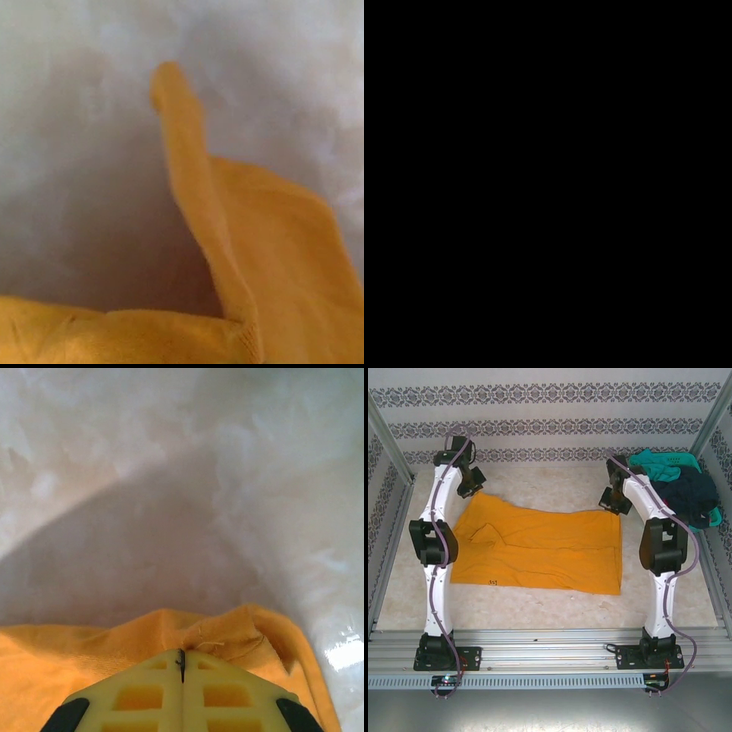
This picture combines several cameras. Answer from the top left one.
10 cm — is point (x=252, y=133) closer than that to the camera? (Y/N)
N.

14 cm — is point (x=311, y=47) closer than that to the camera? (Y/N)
N.

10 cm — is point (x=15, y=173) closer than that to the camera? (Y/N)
N.

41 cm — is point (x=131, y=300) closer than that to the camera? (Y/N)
Y.

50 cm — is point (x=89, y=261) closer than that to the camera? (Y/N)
Y.

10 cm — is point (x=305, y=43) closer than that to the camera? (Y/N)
N.

